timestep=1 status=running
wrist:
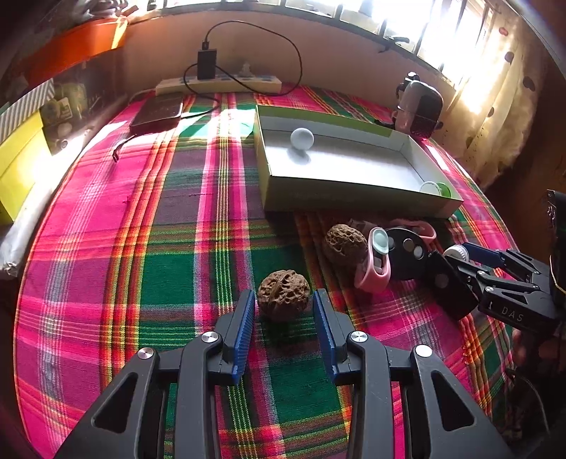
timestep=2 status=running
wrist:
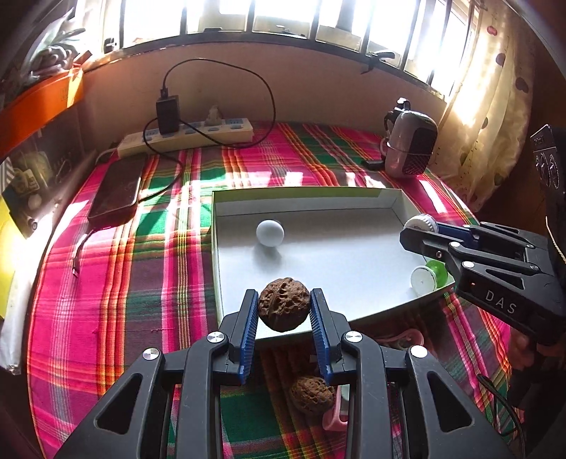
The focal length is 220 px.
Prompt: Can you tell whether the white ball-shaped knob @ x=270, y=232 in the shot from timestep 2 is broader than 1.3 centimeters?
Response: Yep.

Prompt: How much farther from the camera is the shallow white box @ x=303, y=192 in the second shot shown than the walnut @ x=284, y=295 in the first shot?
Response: 12.1 centimeters.

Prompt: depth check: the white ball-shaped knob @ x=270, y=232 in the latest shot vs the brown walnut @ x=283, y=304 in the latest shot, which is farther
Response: The white ball-shaped knob.

